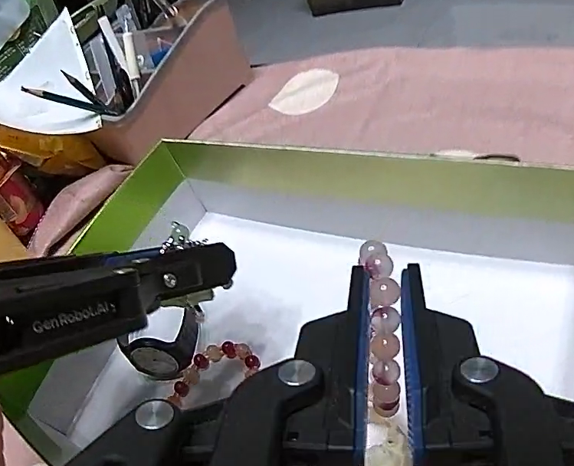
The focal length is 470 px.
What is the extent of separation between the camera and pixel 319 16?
1653mm

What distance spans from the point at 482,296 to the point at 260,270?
13.8 centimetres

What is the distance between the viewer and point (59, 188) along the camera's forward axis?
0.497 metres

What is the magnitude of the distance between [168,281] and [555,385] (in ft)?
0.568

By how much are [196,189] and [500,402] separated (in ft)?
0.959

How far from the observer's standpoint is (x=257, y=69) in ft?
1.646

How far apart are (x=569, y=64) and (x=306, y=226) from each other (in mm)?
256

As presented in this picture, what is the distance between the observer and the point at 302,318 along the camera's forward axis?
0.267 m

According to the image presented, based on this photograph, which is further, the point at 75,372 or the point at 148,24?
the point at 148,24

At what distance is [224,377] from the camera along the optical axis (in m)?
0.259

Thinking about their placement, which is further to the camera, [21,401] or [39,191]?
[39,191]

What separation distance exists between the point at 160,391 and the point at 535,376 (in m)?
0.206

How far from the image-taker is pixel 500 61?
0.352 m

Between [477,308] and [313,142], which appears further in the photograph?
[313,142]

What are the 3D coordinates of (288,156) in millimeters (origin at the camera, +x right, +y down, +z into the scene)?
(1, -41, 257)

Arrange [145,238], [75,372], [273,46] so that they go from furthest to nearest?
[273,46]
[145,238]
[75,372]

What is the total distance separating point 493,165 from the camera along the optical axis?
0.193 m

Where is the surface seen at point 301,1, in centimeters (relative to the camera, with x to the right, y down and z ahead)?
(3.3, -97.5, 184.6)

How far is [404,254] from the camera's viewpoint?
0.878 feet

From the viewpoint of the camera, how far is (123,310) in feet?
0.426

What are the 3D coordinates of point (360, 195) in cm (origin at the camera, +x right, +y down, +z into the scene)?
(4.0, -2.0, 25.2)

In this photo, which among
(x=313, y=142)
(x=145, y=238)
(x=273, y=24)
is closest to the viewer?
(x=145, y=238)
